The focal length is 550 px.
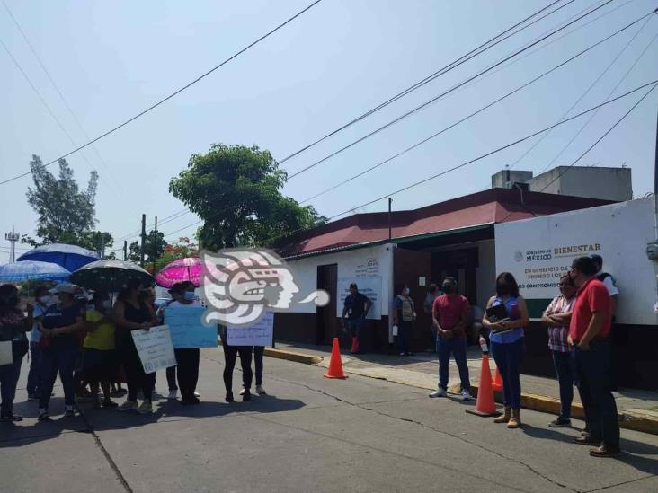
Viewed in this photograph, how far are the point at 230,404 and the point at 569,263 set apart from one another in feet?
19.4

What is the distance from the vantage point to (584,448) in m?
5.53

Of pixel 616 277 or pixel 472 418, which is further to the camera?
pixel 616 277

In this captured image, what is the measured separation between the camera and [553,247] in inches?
372

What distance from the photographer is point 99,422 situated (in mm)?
6711

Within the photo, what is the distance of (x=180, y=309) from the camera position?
317 inches

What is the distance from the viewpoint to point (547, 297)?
946 cm

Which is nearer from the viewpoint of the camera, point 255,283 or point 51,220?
point 255,283

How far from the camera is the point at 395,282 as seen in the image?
13.8 metres

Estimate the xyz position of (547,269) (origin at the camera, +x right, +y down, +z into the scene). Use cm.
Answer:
(381, 41, 950)

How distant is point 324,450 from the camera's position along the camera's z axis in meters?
5.39

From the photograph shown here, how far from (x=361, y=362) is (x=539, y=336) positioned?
14.0 feet

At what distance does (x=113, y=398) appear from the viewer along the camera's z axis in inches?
336

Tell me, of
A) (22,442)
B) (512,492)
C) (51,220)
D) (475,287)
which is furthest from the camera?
(51,220)

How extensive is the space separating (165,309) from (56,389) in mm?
3168

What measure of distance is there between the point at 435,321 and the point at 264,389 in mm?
3063

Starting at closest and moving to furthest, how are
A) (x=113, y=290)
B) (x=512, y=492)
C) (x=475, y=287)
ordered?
(x=512, y=492) → (x=113, y=290) → (x=475, y=287)

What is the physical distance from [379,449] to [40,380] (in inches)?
174

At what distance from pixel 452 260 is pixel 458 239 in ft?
6.05

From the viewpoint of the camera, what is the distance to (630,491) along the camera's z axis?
430 centimetres

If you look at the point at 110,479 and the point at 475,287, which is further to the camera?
the point at 475,287

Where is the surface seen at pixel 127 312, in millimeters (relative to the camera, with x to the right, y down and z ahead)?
(-2740, 903, 7414)

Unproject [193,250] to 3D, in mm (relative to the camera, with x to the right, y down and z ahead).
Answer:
(-10954, 364, 44219)
